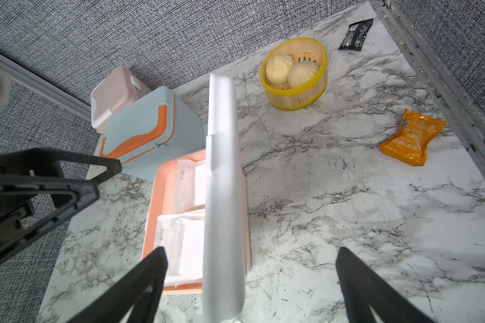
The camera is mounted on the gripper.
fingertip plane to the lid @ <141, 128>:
34.7 cm
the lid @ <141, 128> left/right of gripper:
left
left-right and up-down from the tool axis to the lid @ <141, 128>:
26.7 cm to the left; 4.7 cm down
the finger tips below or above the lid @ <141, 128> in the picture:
below
